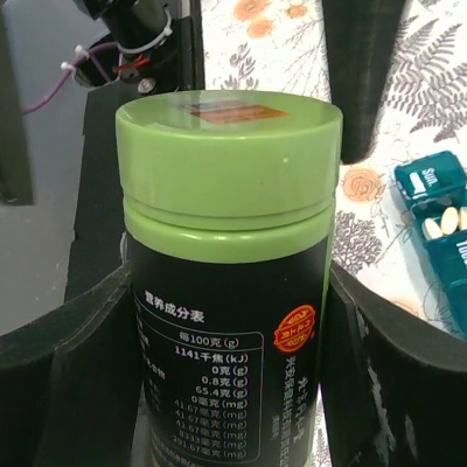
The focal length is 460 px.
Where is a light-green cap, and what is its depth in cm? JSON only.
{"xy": [215, 160], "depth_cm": 8.1}
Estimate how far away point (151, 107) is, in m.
0.10
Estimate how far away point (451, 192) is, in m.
0.28
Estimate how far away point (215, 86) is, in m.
0.43
